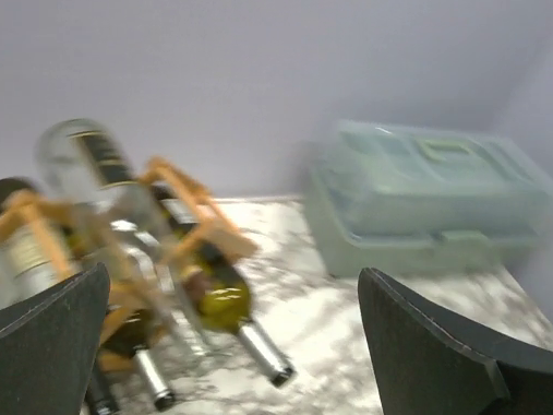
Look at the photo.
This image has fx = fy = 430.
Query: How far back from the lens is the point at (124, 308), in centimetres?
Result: About 44.3 centimetres.
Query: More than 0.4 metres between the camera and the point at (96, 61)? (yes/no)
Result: Yes.
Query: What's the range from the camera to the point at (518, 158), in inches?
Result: About 32.7 inches.
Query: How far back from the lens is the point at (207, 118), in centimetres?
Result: About 70.8 centimetres.
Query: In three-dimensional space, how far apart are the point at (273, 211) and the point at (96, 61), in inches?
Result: About 16.6 inches.
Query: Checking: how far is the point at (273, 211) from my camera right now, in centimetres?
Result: About 85.5 centimetres.
